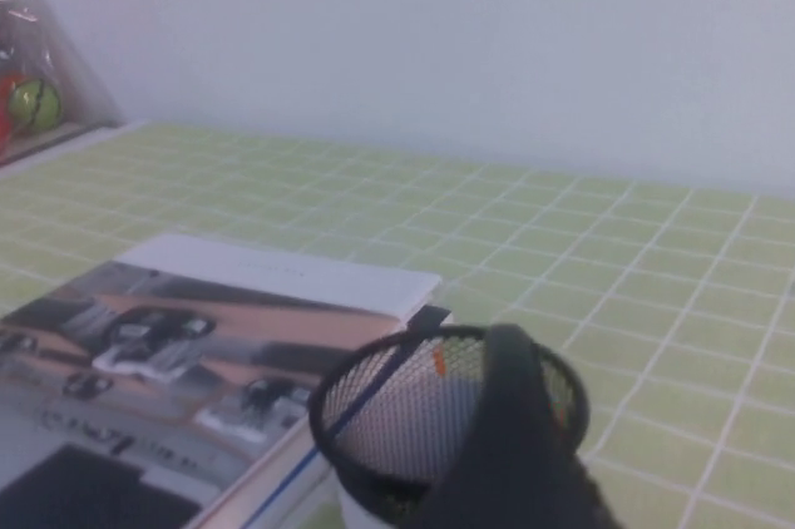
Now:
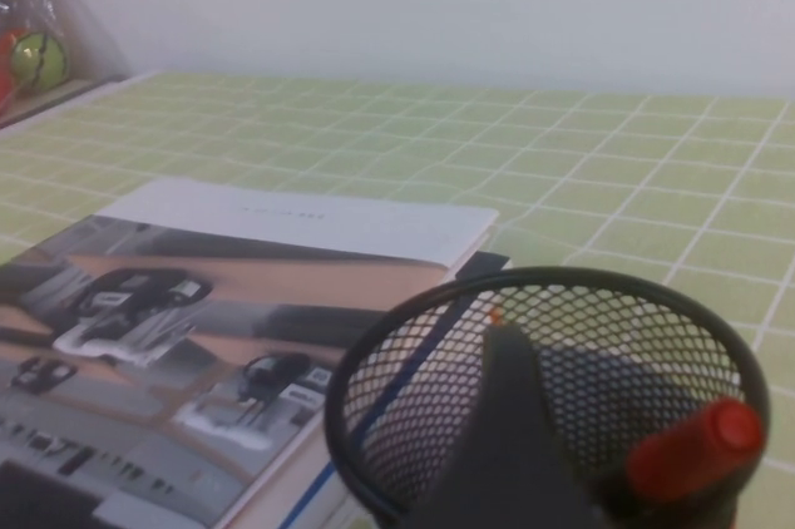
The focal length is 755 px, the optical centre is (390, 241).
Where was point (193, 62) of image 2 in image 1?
[183, 115]
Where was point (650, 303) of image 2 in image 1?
[534, 350]
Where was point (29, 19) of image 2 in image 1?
[25, 65]
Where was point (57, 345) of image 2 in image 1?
[95, 364]
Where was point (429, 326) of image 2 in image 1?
[383, 363]
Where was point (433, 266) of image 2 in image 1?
[388, 317]
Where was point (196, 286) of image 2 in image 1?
[203, 323]
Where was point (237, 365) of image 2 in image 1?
[239, 384]
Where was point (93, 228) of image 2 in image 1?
[113, 272]
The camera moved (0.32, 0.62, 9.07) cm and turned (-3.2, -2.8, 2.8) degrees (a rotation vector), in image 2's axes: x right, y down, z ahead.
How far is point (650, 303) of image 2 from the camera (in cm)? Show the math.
Match in image 1: (534, 350)
Lens distortion: small
With the camera's turn undone = (534, 350) rotated by (3.2, 2.8, -2.8) degrees = (576, 300)
Disparity in x = 576 - 650 = -74 px
Pixels from centre = 576 - 390 = 186 px
Depth = (focal length × move right - pixels from centre × move ahead) / disparity = (755 × 0.32 - 186 × 9.07) / (-74) = (241.6 - 1687.02) / (-74) = -1445.42 / (-74) = 19.5 cm
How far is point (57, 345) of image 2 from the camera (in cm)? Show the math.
Match in image 1: (95, 364)
Lens distortion: small
With the camera's turn undone = (95, 364) rotated by (3.2, 2.8, -2.8) degrees = (144, 332)
Disparity in x = 144 - 57 = 87 px
Pixels from centre = 144 - 390 = -246 px
Depth = (focal length × move right - pixels from centre × move ahead) / disparity = (755 × 0.32 - (-246) × 9.07) / 87 = (241.6 - (-2231.22)) / 87 = 2472.82 / 87 = 28.4 cm
